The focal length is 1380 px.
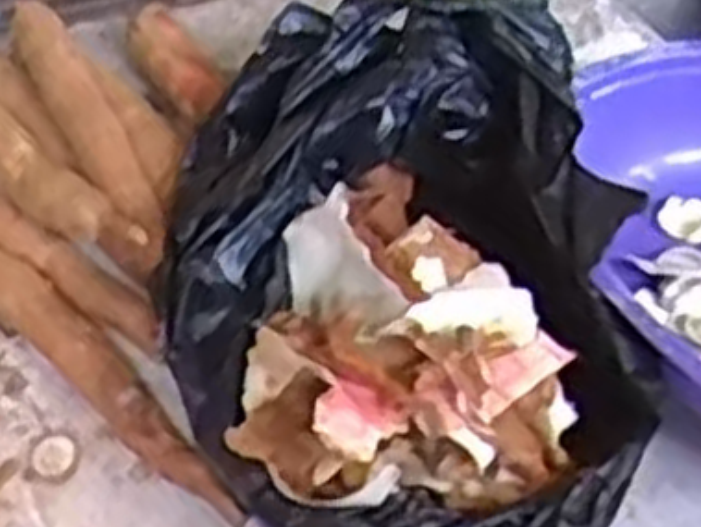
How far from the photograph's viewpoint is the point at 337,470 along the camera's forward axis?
1.941ft

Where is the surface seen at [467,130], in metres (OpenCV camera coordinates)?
(0.057, -0.066, 0.686)

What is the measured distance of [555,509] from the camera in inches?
22.41

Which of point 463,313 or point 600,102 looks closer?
point 463,313

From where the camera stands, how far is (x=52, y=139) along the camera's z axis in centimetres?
72.2

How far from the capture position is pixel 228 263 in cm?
64.5

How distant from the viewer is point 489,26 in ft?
2.225

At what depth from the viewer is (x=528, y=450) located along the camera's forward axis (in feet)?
1.970

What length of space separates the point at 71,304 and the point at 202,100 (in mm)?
149

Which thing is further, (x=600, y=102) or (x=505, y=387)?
(x=600, y=102)

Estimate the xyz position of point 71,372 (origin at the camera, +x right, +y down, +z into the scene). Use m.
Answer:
(-0.131, 0.052, 0.644)

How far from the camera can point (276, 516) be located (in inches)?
21.78

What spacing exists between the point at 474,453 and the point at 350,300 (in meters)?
0.093

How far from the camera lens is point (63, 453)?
0.629m

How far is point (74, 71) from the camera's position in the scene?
72.0 centimetres

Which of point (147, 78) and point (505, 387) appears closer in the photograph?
point (505, 387)

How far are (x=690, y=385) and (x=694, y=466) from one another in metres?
0.060

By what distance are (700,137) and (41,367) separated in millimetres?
369

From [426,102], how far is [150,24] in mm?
198

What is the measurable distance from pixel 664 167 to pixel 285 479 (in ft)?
0.946

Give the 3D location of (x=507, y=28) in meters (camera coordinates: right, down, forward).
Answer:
(0.076, -0.115, 0.679)
